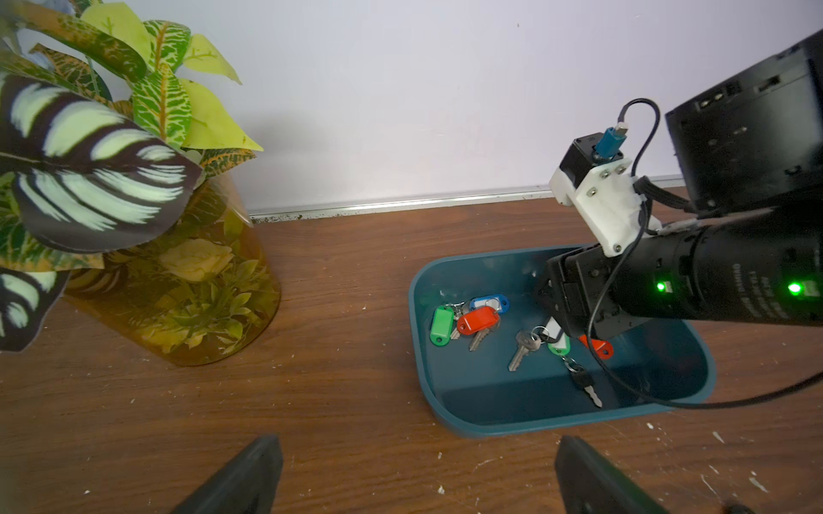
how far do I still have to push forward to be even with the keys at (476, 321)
20.6 cm.

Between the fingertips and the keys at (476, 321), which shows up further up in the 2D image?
The keys at (476, 321).

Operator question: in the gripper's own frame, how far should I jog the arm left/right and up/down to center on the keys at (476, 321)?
Right by 7.3 cm, then down by 9.9 cm.

